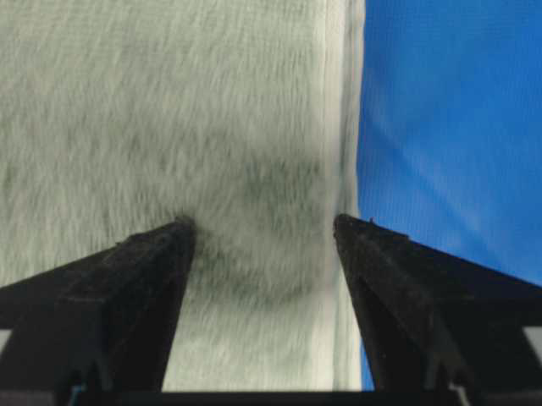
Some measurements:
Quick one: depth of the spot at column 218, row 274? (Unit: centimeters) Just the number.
16.0
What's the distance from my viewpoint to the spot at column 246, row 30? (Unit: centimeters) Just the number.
15.5
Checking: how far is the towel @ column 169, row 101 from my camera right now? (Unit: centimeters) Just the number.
15.4
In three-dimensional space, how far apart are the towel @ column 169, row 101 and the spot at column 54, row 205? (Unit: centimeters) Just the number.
4.3
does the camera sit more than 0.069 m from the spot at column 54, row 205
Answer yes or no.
yes
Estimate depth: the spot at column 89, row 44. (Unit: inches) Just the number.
5.9
